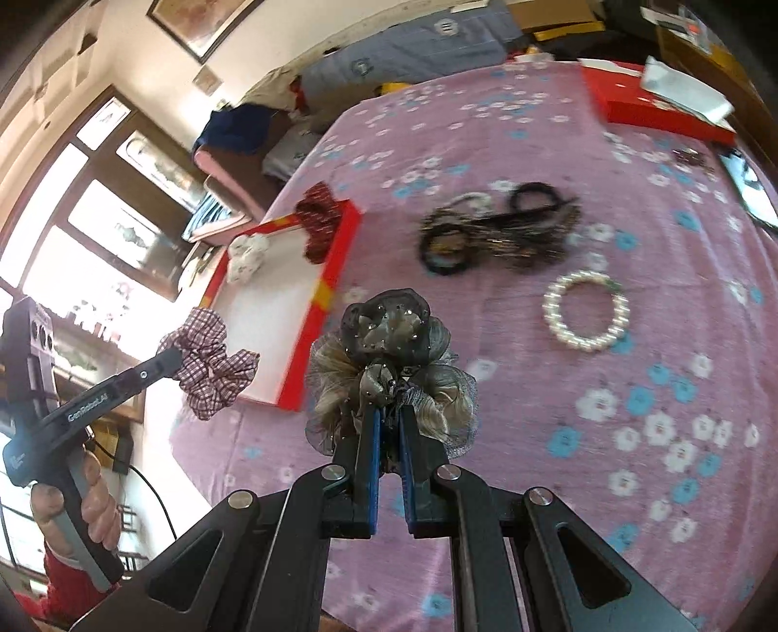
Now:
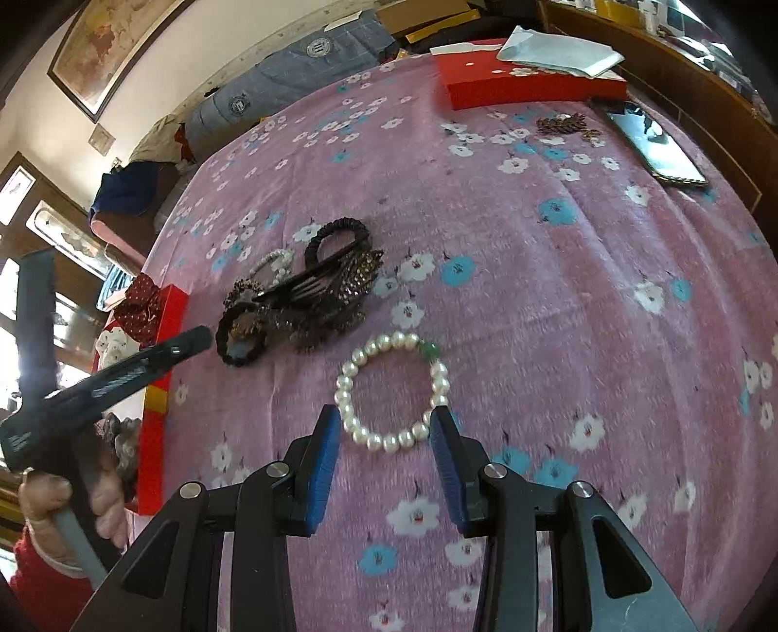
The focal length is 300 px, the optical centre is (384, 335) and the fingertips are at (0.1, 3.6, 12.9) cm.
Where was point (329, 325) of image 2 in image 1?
[544, 255]
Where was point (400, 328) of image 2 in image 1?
[592, 269]
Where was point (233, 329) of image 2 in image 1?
[433, 244]
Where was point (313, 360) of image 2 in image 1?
[521, 279]
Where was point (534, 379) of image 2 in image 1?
[674, 322]
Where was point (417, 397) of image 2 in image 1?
[604, 317]
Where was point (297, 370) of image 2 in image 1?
[505, 285]
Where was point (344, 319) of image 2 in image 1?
[552, 254]
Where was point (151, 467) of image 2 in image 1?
[305, 360]
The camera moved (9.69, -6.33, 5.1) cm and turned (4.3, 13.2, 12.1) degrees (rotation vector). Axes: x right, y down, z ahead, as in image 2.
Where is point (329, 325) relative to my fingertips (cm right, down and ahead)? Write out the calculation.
In image 1: (544, 255)
Lens distortion: too large to triangulate
Depth ≈ 19.3 cm
Right of the camera = (x − centre x) × depth / focal length = (329 − 384) × 19.3 / 300 = -3.5 cm
Down from the camera = (y − centre y) × depth / focal length = (325 − 335) × 19.3 / 300 = -0.6 cm
Offset = (right, down, depth) − fingertips = (-3.5, -0.6, 19.3) − (0.1, 3.6, 12.9) = (-3.6, -4.2, 6.4) cm
Is that point where the fingertips would close? no
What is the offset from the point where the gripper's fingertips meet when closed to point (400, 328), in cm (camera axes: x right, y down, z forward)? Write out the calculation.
In image 1: (592, 269)
Lens distortion: too large to triangulate
Depth ≈ 18.5 cm
Right of the camera = (x − centre x) × depth / focal length = (400 − 384) × 18.5 / 300 = 1.0 cm
Down from the camera = (y − centre y) × depth / focal length = (328 − 335) × 18.5 / 300 = -0.4 cm
Offset = (right, down, depth) − fingertips = (1.0, -0.4, 18.5) − (0.1, 3.6, 12.9) = (0.9, -4.0, 5.6) cm
Is that point where the fingertips would close? no
